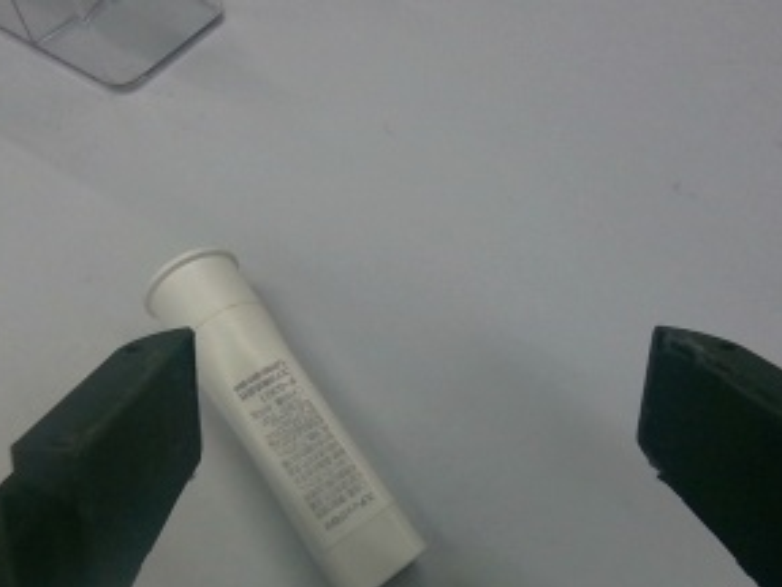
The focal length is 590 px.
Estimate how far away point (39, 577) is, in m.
0.062
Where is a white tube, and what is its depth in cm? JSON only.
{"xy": [286, 438], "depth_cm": 12.7}
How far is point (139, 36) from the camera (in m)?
0.220
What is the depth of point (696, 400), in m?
0.081
